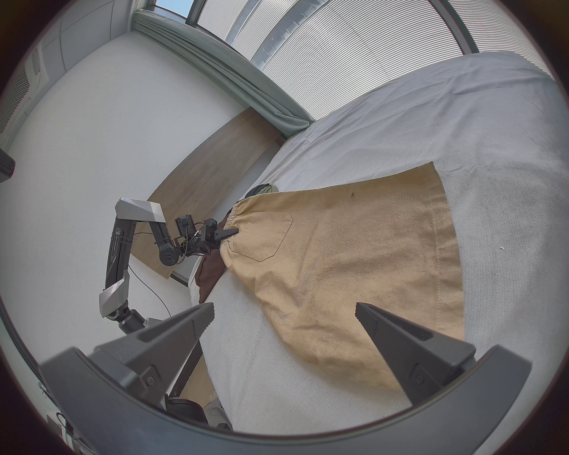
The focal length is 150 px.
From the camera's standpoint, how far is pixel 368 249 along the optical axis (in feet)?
0.562

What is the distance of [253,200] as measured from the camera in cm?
36.0

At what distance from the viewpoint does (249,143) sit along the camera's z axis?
1.152 meters

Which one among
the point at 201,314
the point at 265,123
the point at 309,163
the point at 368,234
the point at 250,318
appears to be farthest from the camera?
the point at 265,123

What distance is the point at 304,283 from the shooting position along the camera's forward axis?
207 mm

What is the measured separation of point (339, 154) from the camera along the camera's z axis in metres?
0.398

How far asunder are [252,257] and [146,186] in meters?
1.004

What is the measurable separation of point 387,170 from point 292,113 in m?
1.220

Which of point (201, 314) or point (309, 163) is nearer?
point (201, 314)

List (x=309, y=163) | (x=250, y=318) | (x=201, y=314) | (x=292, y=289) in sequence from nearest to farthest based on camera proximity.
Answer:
(x=201, y=314), (x=292, y=289), (x=250, y=318), (x=309, y=163)

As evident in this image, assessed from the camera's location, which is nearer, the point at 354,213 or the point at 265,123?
the point at 354,213

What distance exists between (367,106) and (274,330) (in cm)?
82.9

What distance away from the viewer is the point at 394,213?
0.560 ft

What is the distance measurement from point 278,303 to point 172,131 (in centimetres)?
131.4

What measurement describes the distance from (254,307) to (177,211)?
0.892 m

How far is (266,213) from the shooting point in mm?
351

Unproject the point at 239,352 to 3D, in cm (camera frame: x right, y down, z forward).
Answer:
(-7.6, 21.2, 21.5)

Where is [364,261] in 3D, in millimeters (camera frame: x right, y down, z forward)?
(96, 39, 166)

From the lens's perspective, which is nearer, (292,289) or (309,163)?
(292,289)

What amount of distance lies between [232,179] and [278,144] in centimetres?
58.0

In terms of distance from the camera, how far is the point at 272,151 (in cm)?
126.8

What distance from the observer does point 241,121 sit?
111.9 centimetres

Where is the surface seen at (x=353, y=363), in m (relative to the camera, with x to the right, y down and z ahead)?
(0.064, 0.122, 0.104)
